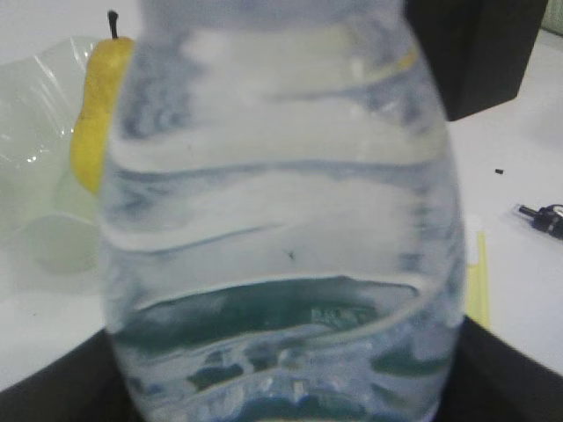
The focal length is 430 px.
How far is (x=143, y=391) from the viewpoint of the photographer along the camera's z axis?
9.1 cm

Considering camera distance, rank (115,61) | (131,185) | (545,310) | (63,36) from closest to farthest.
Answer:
1. (545,310)
2. (115,61)
3. (131,185)
4. (63,36)

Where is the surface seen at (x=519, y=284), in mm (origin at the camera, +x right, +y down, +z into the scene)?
(109, 40, 200)

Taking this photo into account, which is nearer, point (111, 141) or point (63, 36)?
point (111, 141)

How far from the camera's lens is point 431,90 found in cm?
32.1

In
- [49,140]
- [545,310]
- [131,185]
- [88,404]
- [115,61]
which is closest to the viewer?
[88,404]

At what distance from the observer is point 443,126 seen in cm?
30.9

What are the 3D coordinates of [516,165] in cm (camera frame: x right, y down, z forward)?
(14.7, -2.0, 27.2)

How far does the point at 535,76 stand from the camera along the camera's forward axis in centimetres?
37.1

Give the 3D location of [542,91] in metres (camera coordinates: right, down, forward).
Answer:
(0.208, -0.084, 0.349)

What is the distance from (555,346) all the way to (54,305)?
21.7 centimetres

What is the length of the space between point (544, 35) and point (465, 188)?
29.6 cm

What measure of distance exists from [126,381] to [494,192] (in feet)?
0.761

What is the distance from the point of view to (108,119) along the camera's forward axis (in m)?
0.217

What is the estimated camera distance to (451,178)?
265 mm

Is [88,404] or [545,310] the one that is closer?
[88,404]

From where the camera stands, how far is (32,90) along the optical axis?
29.0 cm

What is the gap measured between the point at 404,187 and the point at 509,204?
2.25 inches

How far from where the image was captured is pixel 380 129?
30.5cm

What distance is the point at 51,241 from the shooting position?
0.233 m

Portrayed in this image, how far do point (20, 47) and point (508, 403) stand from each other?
531 mm

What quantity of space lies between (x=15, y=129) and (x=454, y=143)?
0.286m

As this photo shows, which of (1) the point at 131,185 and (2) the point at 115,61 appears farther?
(1) the point at 131,185
